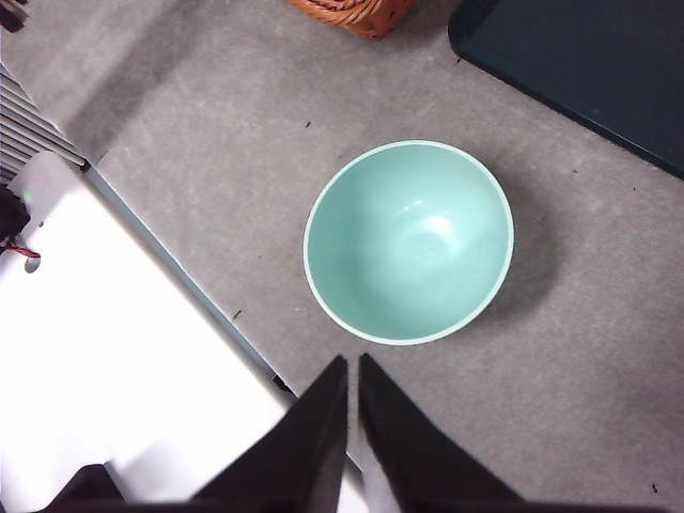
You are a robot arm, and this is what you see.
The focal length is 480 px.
**Question:** How far from the teal bowl @ 408,241 is the spot at pixel 639,44?
A) 192 mm B) 309 mm
**Answer:** A) 192 mm

**Question:** Say which is more distant from the camera: the teal bowl @ 408,241 or the spot at pixel 391,419.
A) the teal bowl @ 408,241 B) the spot at pixel 391,419
**Answer:** A) the teal bowl @ 408,241

**Question:** In this picture, how far from the camera is the spot at pixel 53,155?
A) 267 mm B) 465 mm
**Answer:** B) 465 mm

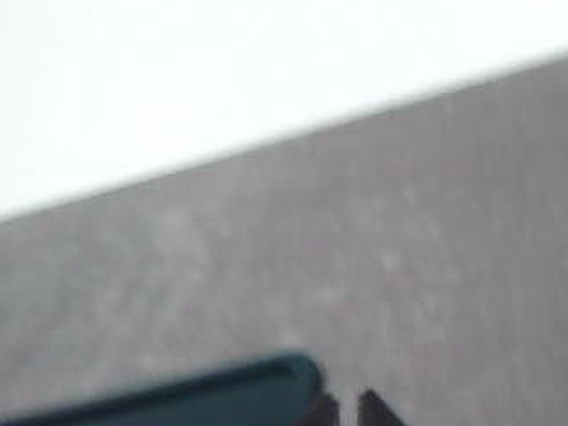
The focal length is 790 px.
**Question:** How far from the spot at pixel 486,34 is the spot at pixel 306,327?
A) 2573 mm B) 359 mm C) 692 mm D) 1334 mm
**Answer:** B) 359 mm

**Question:** Say which is more distant from the camera: the spot at pixel 270,152 or the spot at pixel 18,390.
A) the spot at pixel 270,152 B) the spot at pixel 18,390
**Answer:** A) the spot at pixel 270,152

**Question:** In this picture, how far from the camera is the spot at pixel 486,34?
A) 1294 mm B) 4568 mm C) 689 mm D) 2432 mm
**Answer:** C) 689 mm

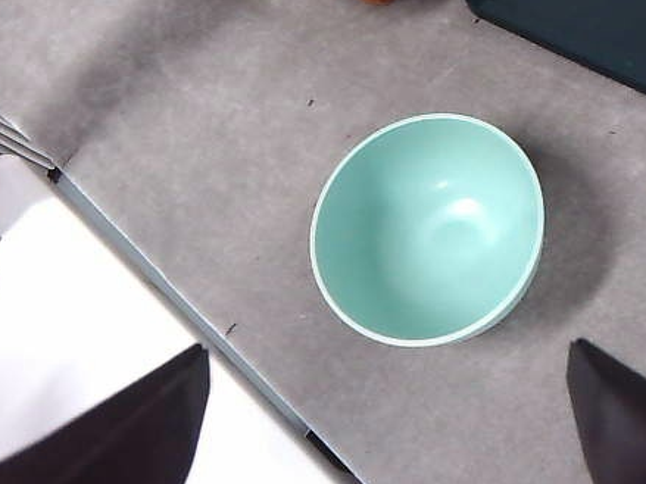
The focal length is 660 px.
**Question:** How far from the spot at pixel 462,294 is the bowl @ 427,228?
A) 25 mm B) 87 mm C) 47 mm D) 14 mm
**Answer:** C) 47 mm

**Question:** Say which is more distant from the camera: the bowl @ 427,228 or the spot at pixel 240,202.
A) the spot at pixel 240,202 B) the bowl @ 427,228
**Answer:** A) the spot at pixel 240,202

**Question:** In this picture, how far from the camera is the spot at pixel 255,319?
A) 753 mm B) 409 mm
**Answer:** B) 409 mm

